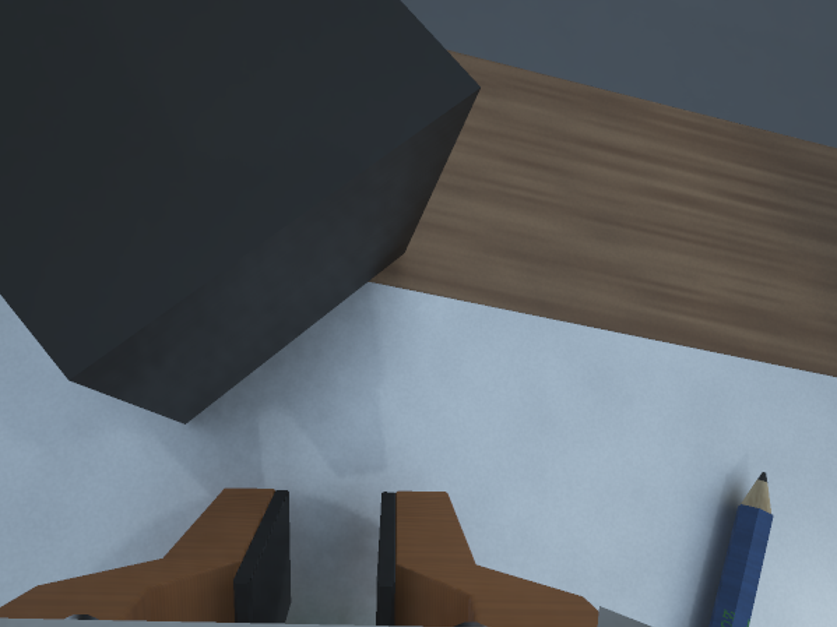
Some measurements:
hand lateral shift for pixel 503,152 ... right: 4 cm
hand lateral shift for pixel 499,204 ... right: 4 cm
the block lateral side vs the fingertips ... left
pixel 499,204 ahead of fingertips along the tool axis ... 6 cm
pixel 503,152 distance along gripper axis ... 7 cm
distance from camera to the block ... 7 cm
